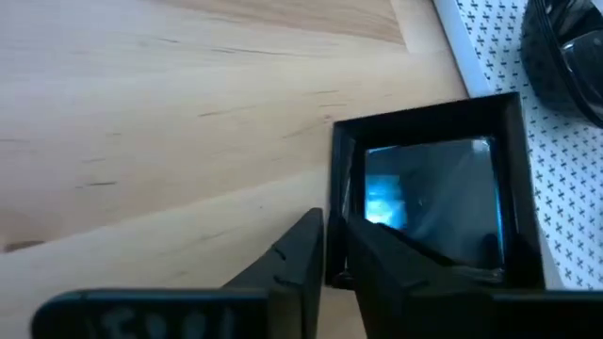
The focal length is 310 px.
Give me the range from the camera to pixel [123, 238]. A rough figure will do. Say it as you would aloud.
Eight centimetres.
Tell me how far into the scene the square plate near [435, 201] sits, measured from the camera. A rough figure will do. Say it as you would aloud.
Ten centimetres.
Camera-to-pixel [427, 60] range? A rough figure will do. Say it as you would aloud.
Fifteen centimetres.
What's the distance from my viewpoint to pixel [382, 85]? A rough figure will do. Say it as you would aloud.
Thirteen centimetres.
